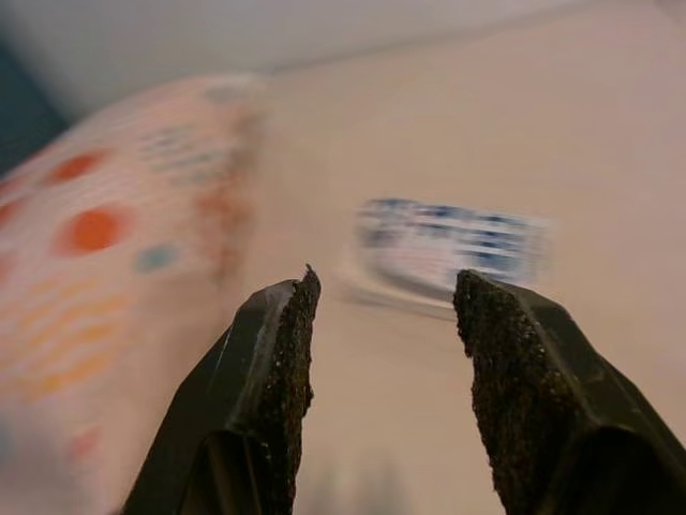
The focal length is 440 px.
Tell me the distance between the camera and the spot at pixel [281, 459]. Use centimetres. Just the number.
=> 7
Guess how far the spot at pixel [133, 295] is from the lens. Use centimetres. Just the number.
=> 40
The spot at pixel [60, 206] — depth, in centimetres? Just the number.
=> 44
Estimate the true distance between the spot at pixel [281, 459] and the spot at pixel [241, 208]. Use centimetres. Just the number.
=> 60
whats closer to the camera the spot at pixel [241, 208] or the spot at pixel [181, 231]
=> spot at pixel [181, 231]
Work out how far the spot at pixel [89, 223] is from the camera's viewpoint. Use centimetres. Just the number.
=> 43
